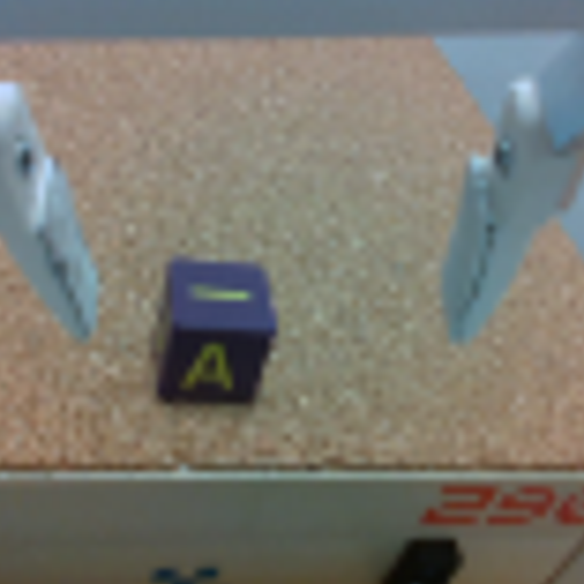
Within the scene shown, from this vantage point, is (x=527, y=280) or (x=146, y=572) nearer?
(x=146, y=572)

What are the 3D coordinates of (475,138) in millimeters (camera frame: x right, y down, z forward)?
(116, -98, 502)

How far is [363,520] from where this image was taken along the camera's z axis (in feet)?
0.985

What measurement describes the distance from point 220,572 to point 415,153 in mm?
270

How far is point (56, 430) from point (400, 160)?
0.273 m

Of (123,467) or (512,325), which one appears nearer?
(123,467)

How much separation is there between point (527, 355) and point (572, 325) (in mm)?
40

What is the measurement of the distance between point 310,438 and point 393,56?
0.370 meters

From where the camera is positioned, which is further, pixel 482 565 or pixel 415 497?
pixel 482 565

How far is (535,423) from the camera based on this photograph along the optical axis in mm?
318

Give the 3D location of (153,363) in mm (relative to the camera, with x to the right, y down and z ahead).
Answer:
(-50, 26, 282)

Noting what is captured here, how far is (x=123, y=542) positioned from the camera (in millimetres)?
278

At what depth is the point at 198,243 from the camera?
0.349 metres

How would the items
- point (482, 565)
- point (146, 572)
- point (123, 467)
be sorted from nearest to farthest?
point (123, 467)
point (146, 572)
point (482, 565)

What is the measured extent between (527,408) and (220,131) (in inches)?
8.61

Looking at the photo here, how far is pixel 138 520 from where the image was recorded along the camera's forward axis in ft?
0.886

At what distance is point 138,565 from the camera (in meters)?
0.291

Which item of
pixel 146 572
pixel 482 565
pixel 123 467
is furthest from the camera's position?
pixel 482 565

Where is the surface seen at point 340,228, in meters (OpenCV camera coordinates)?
(0.024, -0.031, 0.387)

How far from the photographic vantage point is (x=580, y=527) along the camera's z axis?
0.340 metres

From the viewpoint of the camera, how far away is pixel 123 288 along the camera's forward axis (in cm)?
31.4

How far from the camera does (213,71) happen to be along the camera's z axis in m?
0.479

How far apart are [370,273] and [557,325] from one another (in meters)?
0.092
